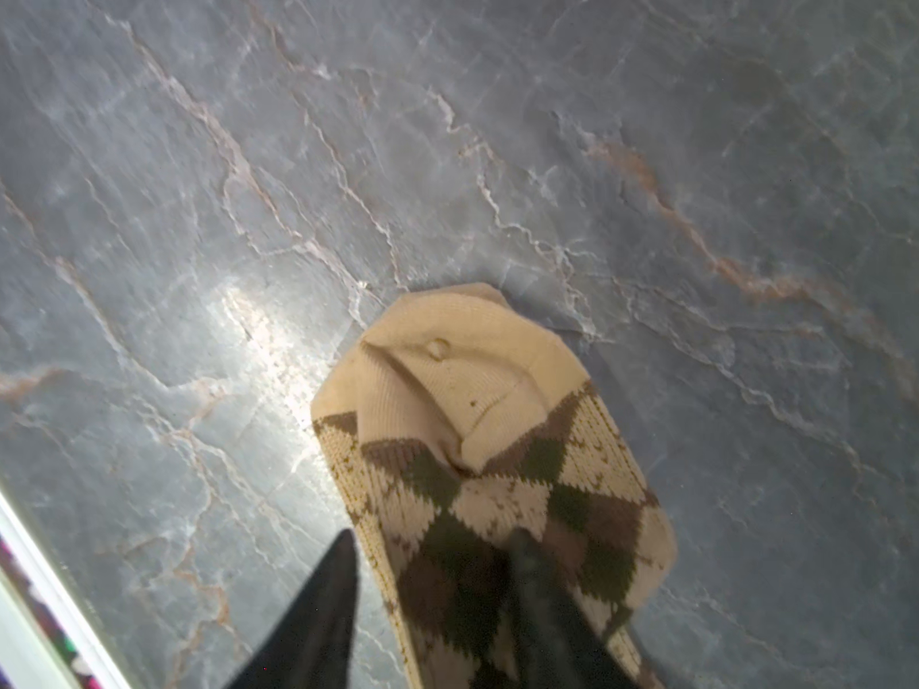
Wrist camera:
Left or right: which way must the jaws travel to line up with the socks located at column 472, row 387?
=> right
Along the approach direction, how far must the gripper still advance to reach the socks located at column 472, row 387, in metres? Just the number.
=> 0.044
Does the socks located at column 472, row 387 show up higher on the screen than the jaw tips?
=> yes
